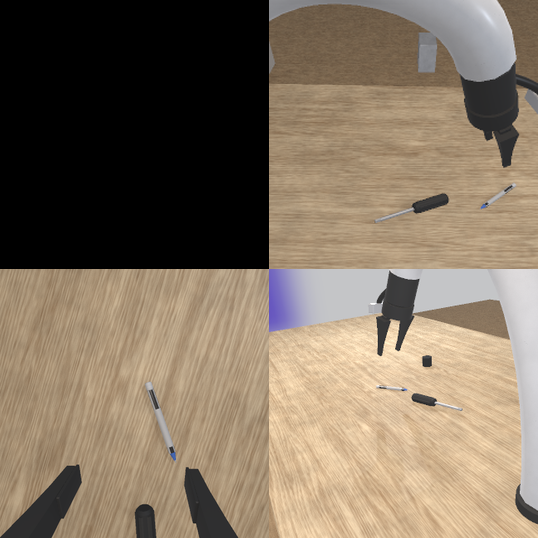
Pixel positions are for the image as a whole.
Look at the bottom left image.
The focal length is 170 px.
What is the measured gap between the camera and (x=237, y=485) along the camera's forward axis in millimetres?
203

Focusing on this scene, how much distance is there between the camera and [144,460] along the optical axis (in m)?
0.22

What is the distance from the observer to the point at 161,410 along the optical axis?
0.22 m

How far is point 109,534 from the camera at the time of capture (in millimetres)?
228

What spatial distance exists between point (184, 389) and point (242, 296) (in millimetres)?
133

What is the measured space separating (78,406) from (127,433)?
75 millimetres

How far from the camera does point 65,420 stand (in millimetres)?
237

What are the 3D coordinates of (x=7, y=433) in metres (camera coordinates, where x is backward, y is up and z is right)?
(-0.250, -0.041, -0.174)

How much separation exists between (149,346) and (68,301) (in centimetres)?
12.4

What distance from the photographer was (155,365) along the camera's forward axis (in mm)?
219

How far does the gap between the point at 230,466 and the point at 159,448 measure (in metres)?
0.09

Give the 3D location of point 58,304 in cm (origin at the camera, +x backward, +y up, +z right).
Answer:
(-23.9, 13.2, -10.1)

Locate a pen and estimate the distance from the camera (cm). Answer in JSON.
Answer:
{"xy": [161, 420], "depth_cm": 20.9}

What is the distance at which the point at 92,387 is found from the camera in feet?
0.76

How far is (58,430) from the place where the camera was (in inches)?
9.39
